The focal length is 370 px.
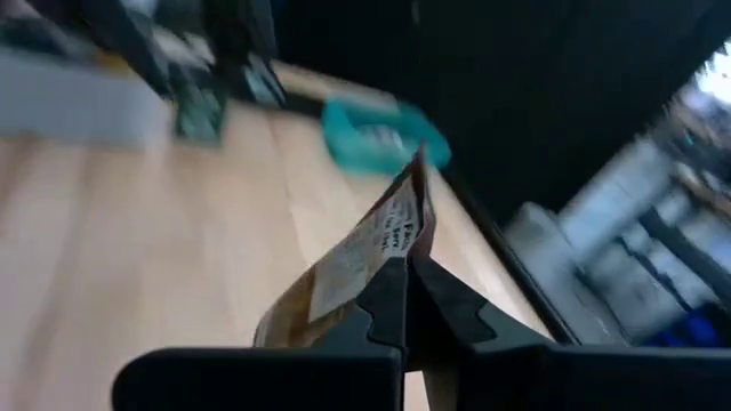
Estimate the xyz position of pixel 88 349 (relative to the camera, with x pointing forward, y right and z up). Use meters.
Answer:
(0.237, -0.182, -0.093)

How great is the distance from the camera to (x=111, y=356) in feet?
0.787

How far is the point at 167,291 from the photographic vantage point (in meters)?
0.290

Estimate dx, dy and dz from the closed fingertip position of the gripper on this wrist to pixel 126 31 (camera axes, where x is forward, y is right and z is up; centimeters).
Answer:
(2.1, -9.7, 8.1)

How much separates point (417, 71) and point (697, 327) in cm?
190.3

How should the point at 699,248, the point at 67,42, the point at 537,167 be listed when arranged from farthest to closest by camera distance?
the point at 699,248 → the point at 537,167 → the point at 67,42

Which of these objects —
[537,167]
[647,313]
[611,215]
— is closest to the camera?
[537,167]

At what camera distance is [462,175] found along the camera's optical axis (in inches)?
25.69

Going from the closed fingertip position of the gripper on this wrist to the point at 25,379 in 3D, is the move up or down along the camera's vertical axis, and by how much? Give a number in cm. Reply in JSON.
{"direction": "down", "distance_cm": 8.2}

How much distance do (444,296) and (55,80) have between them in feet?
1.314

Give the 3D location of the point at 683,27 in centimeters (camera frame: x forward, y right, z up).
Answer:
(137.2, 118.4, 67.4)

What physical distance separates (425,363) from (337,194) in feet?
1.362

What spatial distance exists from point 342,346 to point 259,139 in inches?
19.11

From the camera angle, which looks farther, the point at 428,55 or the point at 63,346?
the point at 428,55

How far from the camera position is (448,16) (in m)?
1.204

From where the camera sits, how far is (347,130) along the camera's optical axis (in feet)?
1.703

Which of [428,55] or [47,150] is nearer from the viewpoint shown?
[47,150]

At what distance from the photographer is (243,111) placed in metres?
0.544

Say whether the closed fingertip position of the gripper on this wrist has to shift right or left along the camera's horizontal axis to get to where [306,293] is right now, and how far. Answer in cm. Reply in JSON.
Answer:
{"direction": "left", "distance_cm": 3.6}

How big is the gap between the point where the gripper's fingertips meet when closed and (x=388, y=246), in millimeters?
17

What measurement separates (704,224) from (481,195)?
5.291 feet

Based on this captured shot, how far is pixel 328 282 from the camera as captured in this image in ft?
0.469

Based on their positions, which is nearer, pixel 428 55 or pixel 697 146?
pixel 428 55

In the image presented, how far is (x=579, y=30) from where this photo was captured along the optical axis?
128.9 centimetres

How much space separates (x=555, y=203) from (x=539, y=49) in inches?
56.68

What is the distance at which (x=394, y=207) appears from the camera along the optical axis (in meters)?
0.137

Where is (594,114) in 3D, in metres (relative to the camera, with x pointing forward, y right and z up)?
(1.562, 0.966, 0.396)
